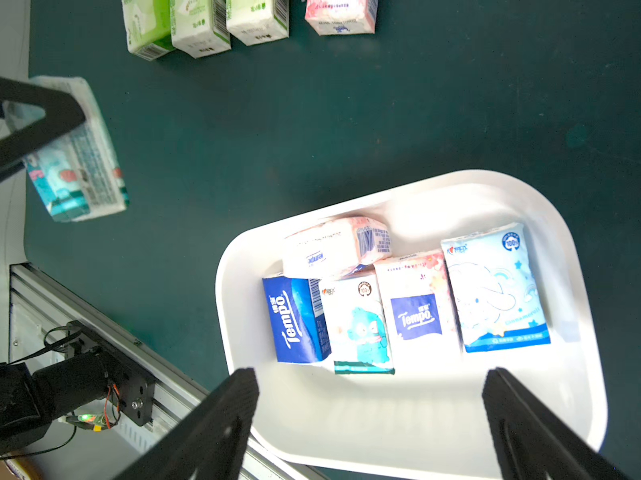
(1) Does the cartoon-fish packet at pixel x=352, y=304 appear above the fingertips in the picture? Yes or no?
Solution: yes
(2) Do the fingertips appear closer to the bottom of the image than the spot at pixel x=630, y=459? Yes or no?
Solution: no
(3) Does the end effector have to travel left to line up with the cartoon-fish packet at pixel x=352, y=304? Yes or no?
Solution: yes
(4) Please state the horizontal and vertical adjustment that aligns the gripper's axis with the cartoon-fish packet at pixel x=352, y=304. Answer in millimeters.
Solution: 11 to the left / 51 down
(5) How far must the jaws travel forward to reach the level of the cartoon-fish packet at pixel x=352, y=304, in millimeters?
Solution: 106
